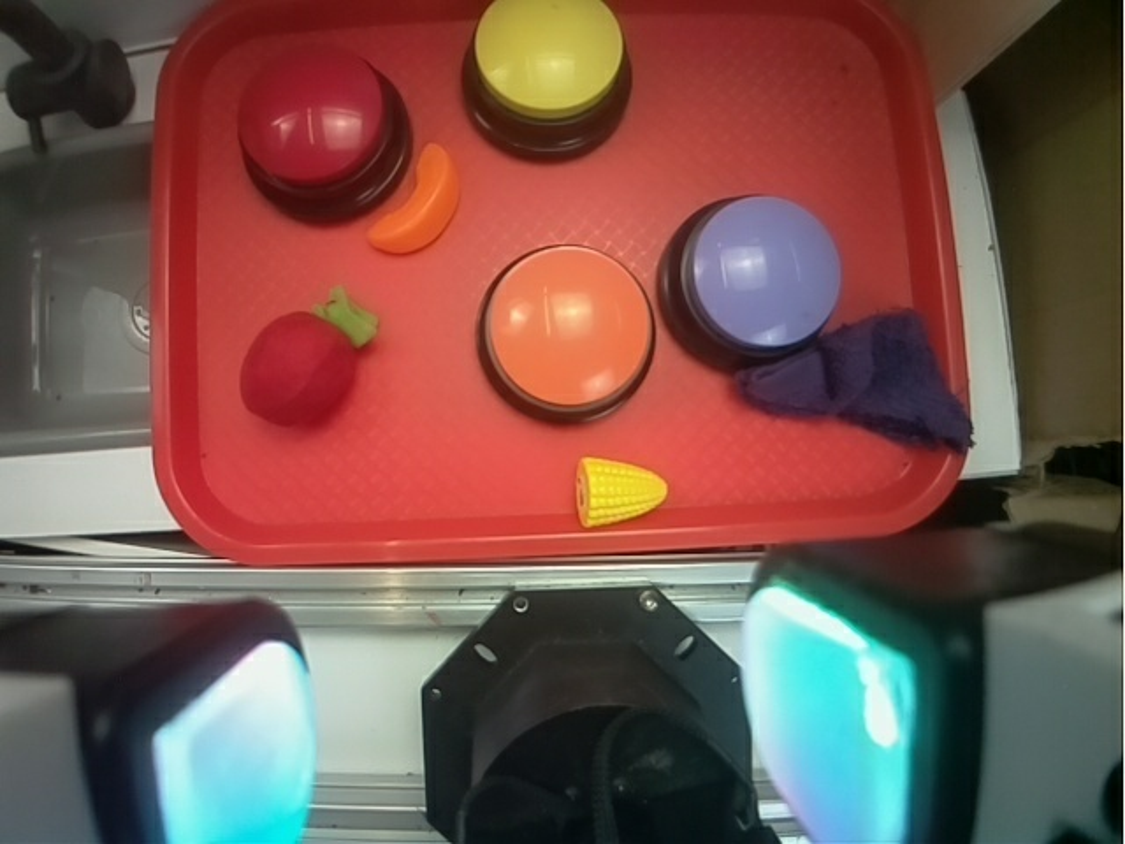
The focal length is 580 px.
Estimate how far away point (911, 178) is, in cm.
30.1
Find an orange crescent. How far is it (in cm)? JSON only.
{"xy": [424, 201], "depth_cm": 28.0}
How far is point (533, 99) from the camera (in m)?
0.267
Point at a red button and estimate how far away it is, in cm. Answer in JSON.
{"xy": [320, 129], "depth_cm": 26.0}
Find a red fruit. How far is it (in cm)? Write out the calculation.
Location: (301, 368)
Endpoints: (272, 422), (339, 289)
Apparent size = sqrt((339 - 272)**2 + (422 - 289)**2) = 149 px
True size ~ 6.9 cm
Distance from the camera = focal length * true size / apparent size = 580 * 6.9 / 149 = 26.9 cm
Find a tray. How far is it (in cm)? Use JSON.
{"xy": [529, 510], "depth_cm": 29.0}
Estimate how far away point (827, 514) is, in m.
0.286
